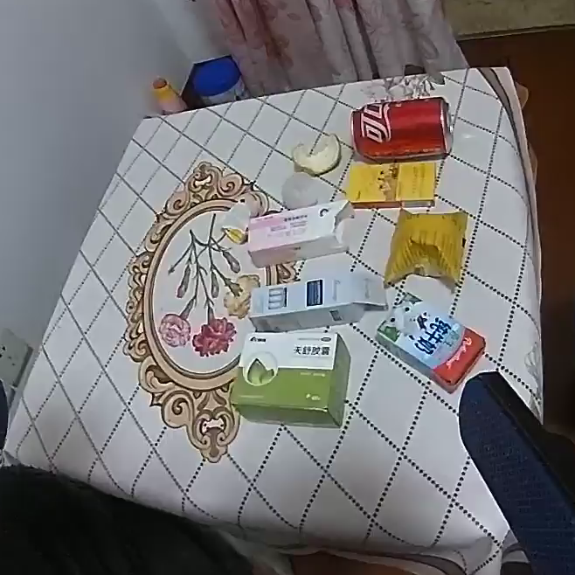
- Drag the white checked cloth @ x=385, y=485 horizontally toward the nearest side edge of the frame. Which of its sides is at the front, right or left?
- Right.
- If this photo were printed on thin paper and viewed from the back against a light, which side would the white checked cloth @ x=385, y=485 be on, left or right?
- Left.
